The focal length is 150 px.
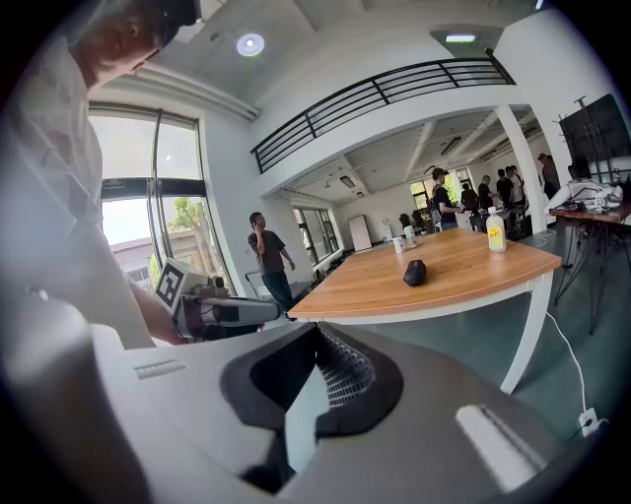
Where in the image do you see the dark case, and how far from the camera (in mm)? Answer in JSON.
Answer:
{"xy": [414, 273], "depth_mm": 448}

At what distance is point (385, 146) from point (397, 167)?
5.555ft

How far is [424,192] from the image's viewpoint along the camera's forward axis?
17.096 ft

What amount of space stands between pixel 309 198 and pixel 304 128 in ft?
7.625

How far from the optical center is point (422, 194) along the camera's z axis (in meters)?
5.268

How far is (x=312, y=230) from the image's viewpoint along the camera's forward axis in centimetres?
521.0

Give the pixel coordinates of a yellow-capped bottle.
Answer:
(497,234)

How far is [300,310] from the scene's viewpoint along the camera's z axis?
578 mm

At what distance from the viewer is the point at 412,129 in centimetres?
216.4

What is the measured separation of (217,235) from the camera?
92.64 inches

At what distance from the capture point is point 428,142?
243.7 cm

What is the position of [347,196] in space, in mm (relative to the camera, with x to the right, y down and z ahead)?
(1230, -2205, 5795)

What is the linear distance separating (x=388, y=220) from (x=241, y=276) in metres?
5.844

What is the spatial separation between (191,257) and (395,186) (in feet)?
22.994

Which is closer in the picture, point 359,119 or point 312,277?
point 359,119

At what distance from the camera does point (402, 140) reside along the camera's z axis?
2.553 metres

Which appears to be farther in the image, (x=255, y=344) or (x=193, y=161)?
(x=193, y=161)

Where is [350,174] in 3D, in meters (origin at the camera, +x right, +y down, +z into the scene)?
(0.929, -2.126, 3.858)

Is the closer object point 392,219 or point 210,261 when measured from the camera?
point 210,261
